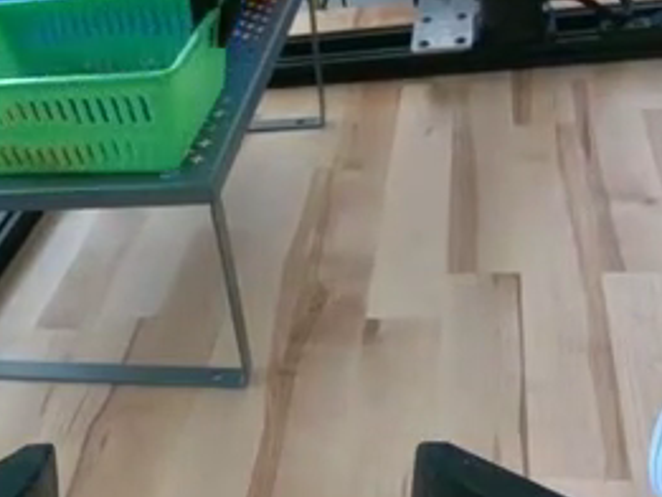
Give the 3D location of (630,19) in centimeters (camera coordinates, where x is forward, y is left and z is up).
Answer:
(75.1, -23.7, 18.5)

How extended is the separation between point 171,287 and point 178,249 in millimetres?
42

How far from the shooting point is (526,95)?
0.704 metres

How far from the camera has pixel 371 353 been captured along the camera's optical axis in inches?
18.80

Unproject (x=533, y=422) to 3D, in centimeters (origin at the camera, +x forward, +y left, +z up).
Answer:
(42.8, -9.8, -8.7)

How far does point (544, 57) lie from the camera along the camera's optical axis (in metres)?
0.738

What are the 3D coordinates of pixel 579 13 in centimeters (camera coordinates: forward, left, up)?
(76.9, -20.3, 19.5)

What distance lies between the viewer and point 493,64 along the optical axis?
74.6cm

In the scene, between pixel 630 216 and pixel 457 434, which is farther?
pixel 630 216

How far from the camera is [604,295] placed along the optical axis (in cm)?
50.1

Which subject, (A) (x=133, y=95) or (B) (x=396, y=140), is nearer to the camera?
(A) (x=133, y=95)

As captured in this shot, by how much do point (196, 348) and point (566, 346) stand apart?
20.7 centimetres

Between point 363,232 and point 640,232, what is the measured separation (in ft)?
0.545

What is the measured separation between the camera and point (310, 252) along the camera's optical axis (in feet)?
1.855

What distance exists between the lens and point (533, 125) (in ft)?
2.184

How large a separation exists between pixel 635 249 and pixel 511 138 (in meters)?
0.155

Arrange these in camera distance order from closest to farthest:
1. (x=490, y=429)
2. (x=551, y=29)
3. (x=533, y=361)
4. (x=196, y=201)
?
(x=196, y=201), (x=490, y=429), (x=533, y=361), (x=551, y=29)

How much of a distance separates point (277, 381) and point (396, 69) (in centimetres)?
38.3

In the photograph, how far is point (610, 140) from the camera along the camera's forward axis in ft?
2.087

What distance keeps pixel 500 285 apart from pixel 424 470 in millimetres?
419

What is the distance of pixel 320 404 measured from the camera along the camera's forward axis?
44.8 centimetres

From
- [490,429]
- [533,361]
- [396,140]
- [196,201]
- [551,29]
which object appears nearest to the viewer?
[196,201]

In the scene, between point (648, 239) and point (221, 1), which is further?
point (648, 239)
